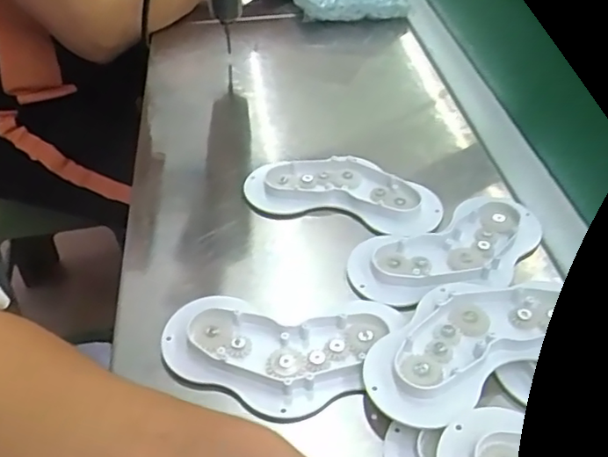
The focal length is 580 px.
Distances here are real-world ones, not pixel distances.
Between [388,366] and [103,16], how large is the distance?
497mm

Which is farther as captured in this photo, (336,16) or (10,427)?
(336,16)

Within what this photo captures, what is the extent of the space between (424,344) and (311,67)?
0.500 metres

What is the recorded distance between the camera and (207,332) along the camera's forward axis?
1.159 ft

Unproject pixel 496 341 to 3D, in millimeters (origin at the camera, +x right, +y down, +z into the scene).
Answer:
(109, 64, 329)

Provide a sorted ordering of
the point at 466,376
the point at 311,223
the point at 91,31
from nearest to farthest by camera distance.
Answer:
the point at 466,376 → the point at 311,223 → the point at 91,31

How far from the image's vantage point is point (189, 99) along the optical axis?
591 millimetres

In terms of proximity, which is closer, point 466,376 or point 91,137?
point 466,376

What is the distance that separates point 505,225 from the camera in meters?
0.415

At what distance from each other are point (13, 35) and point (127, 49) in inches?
6.36

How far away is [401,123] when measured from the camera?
907 millimetres

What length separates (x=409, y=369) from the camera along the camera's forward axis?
0.324m

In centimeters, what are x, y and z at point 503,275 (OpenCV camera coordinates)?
(13.6, 3.2, 39.9)

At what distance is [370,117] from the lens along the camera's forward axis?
89.0cm

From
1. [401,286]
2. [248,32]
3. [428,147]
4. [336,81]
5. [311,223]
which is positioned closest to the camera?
[401,286]

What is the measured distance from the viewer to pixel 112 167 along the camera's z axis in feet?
2.449

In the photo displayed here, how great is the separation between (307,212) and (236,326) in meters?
0.116

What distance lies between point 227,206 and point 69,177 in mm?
398

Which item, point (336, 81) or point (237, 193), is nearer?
point (237, 193)

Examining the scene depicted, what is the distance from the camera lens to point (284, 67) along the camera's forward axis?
0.776 meters

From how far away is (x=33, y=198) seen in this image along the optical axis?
814mm

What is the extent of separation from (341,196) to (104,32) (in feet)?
1.173

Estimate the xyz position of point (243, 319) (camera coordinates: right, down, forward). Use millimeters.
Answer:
(-37, 57, 364)
